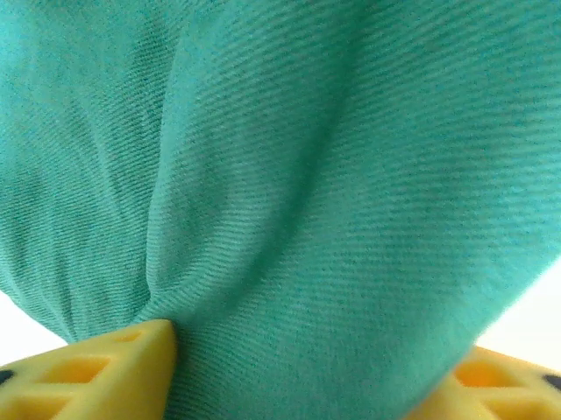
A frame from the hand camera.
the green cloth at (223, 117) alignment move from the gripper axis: Left: 11 millimetres, up: 58 millimetres
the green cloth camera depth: 71 millimetres
